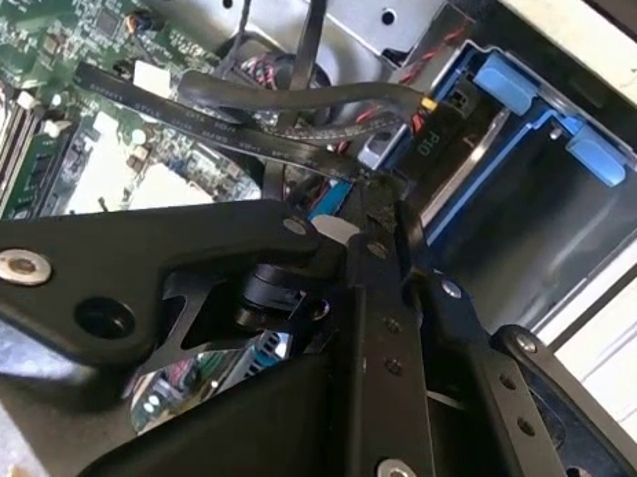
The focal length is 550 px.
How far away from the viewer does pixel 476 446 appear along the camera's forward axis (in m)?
0.080

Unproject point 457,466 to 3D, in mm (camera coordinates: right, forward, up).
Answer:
(20, 77, -33)

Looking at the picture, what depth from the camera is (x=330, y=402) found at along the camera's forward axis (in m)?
0.081

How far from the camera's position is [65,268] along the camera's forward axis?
0.248 ft

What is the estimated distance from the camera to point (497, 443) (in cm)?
7.6

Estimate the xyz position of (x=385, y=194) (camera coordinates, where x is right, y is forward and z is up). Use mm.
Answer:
(19, 150, 12)

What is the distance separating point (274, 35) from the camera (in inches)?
11.81

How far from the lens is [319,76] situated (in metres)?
0.299

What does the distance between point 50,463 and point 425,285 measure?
8.1 cm

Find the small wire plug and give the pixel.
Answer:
(424,147)

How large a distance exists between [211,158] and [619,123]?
233 millimetres

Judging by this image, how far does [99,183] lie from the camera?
347 millimetres

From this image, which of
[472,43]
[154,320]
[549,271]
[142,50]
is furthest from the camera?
[142,50]

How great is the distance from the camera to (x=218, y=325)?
4.07 inches

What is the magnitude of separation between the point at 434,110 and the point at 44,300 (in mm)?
109

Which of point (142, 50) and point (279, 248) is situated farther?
point (142, 50)

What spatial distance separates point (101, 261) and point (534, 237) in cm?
18.0

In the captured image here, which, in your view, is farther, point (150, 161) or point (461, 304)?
point (150, 161)
